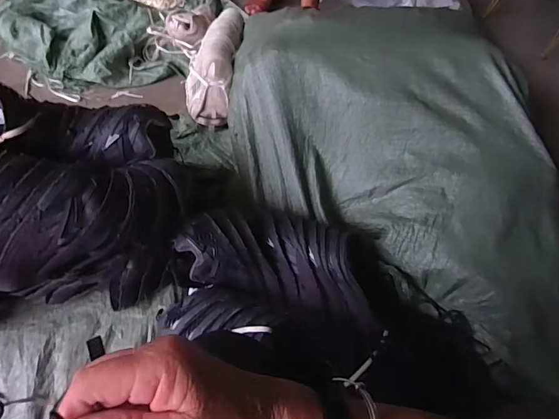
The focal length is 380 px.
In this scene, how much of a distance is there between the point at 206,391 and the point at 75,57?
4.412 feet

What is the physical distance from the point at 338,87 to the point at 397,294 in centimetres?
51.8

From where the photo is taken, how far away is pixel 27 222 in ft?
1.90

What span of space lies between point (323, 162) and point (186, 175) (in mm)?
399

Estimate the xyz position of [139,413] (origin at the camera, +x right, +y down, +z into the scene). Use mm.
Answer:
(-72, 105, 205)

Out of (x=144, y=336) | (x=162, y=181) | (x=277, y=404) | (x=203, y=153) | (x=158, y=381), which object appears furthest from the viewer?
(x=203, y=153)

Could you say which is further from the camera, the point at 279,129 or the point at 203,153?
the point at 203,153

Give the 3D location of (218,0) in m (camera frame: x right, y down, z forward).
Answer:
(-0.253, -0.879, 1.560)

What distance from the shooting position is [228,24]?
1158mm

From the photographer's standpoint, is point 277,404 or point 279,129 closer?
point 277,404

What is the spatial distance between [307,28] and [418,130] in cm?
38.5

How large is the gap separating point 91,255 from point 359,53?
76.1 centimetres

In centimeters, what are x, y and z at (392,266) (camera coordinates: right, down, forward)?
(27.3, 13.4, 90.8)

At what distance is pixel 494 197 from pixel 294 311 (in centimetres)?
54.5

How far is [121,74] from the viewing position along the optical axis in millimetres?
1271

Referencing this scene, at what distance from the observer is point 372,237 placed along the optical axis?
973 millimetres

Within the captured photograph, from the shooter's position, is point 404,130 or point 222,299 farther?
point 404,130

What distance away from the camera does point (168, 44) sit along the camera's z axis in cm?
133.1

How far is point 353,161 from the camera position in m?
0.99

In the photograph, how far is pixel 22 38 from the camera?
1.31 meters

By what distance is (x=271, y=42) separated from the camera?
3.096 ft

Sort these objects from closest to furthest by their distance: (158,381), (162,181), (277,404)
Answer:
(158,381), (277,404), (162,181)

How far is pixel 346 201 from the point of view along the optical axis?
1.01m
